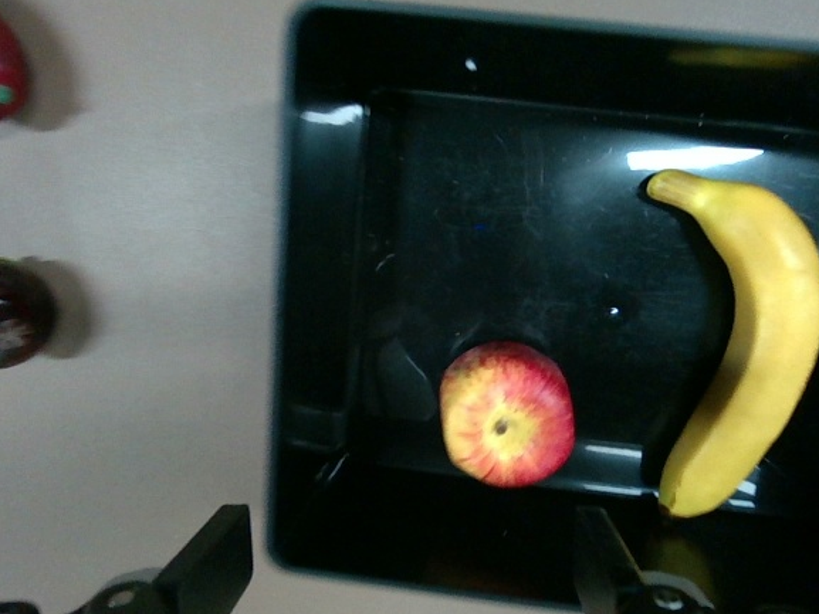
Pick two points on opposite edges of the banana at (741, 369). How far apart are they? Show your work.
Actual size ≈ 15.4 cm
Edges: (734, 182), (746, 478)
Apparent size = √((746 - 734)² + (478 - 182)²) = 296 px
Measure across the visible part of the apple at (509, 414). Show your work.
Actual size ≈ 6.5 cm
Edges: (440, 414), (574, 414)
Apparent size = 574 - 440 = 134 px
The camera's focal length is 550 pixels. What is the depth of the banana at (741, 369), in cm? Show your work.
Depth = focal length · actual size / apparent size = 550 · 15.4 / 296 = 28.6 cm
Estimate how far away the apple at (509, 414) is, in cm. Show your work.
Depth = focal length · actual size / apparent size = 550 · 6.5 / 134 = 26.7 cm
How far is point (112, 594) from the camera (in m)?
0.104
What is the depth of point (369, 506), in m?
0.304
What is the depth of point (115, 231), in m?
0.327
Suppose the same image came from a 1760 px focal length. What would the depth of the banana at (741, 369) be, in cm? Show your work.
Depth = focal length · actual size / apparent size = 1760 · 15.4 / 296 = 91.6 cm
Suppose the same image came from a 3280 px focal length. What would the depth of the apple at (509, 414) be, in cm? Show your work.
Depth = focal length · actual size / apparent size = 3280 · 6.5 / 134 = 159.1 cm
